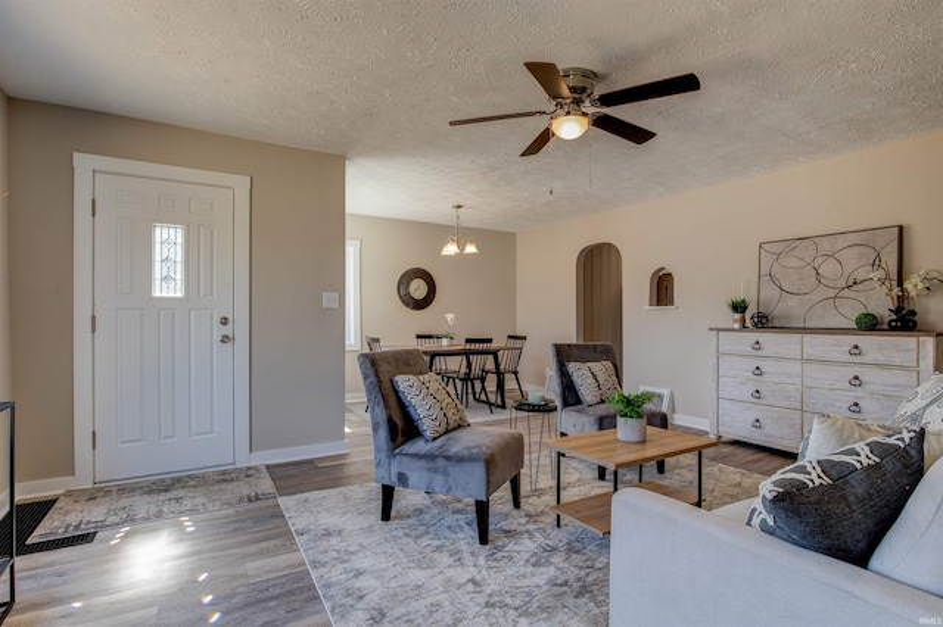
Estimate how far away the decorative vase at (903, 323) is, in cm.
344.4
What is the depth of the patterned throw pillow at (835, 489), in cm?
102.5
